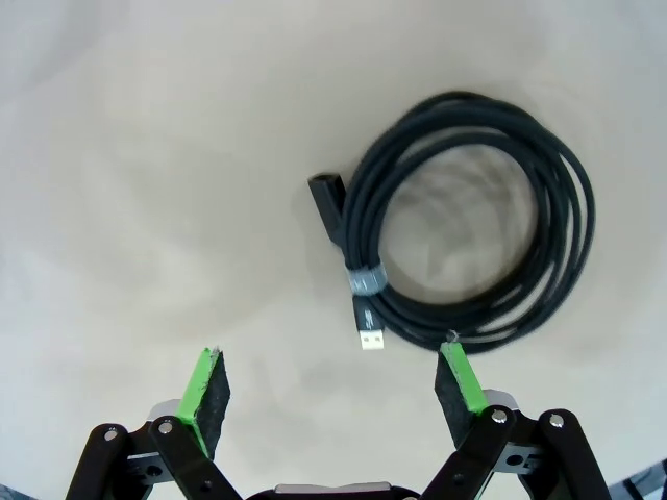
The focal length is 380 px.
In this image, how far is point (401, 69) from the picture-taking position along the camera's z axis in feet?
0.519

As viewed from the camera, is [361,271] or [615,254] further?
[615,254]

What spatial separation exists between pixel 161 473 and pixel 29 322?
0.181 meters

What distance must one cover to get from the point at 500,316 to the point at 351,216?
10.1 cm

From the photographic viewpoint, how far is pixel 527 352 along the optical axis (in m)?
0.213

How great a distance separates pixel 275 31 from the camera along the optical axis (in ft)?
0.491

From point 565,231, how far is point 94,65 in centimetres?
25.7

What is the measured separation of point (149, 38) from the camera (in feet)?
0.476

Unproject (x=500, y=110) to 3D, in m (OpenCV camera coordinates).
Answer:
(0.072, -0.062, 0.143)

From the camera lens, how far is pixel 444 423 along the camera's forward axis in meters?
0.228

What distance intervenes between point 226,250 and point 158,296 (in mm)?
48

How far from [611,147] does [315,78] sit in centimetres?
17.3

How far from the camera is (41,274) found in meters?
0.180

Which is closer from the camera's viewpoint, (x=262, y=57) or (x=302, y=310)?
(x=262, y=57)

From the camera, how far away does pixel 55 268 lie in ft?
0.588

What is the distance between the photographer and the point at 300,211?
17.8 cm

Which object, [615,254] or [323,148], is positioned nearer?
[323,148]

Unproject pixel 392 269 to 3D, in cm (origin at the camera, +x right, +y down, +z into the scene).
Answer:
(3.0, 0.6, 19.0)

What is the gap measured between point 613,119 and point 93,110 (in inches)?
11.26

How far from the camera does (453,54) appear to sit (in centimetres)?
15.6

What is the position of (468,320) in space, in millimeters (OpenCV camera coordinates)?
(71, 33, 186)
